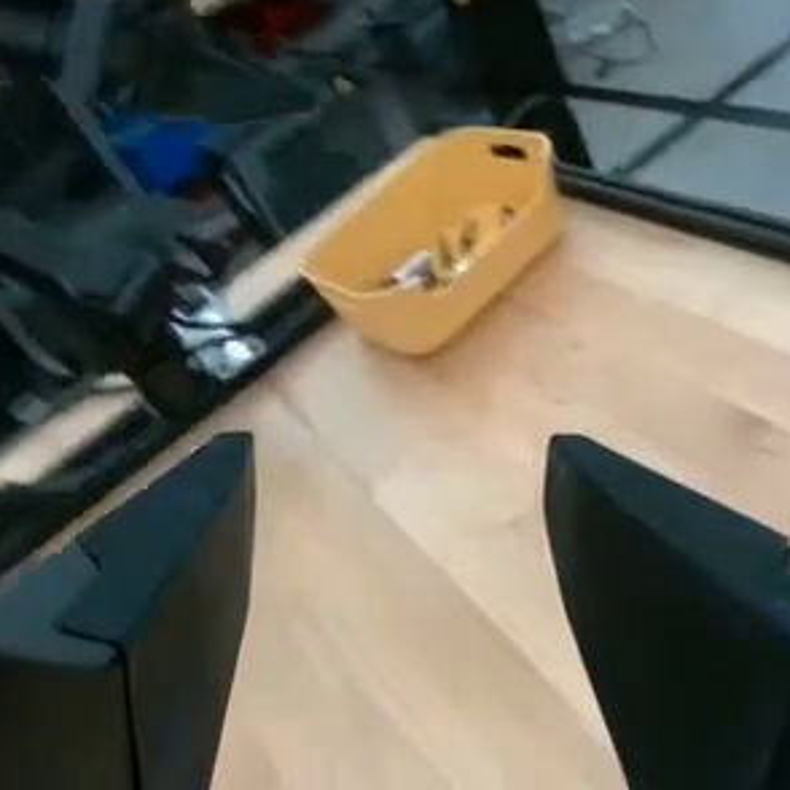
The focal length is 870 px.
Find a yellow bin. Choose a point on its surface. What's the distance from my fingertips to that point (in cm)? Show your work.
Where the fingertips would meet: at (409, 461), depth ≈ 10.9 cm
Yellow bin: at (471, 181), depth ≈ 76.7 cm
Ahead = object depth - fingertip depth = 76.7 - 10.9 = 65.8 cm
Right of the fingertips ≈ 11.9 cm
Down from the fingertips ≈ -13.5 cm
Total distance = √(ahead² + right² + down²) = √(65.8² + 11.9² + (-13.5)²) = 68.2 cm
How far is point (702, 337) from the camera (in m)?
0.55
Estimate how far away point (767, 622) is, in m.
0.06
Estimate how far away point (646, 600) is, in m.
0.08
